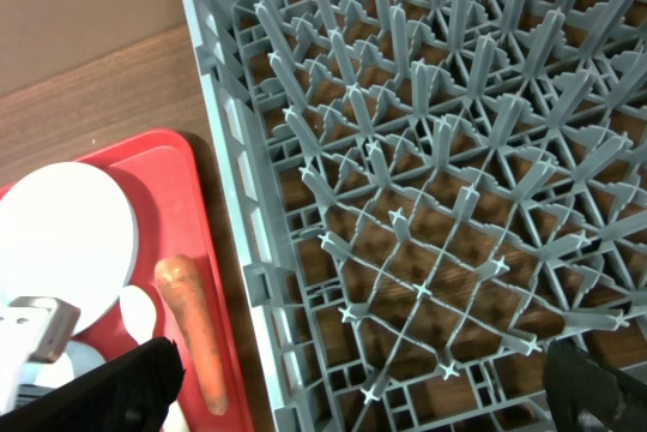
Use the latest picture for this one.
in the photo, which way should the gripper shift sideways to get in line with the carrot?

left

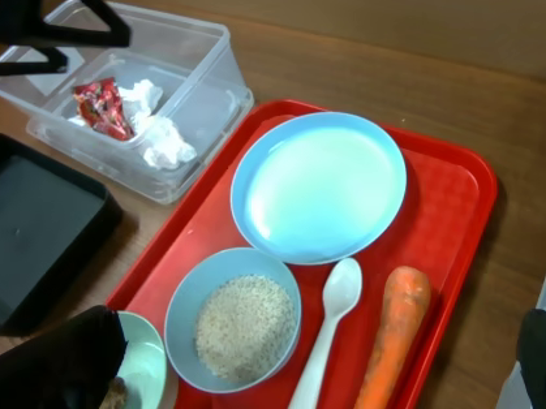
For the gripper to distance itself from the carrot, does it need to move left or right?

left

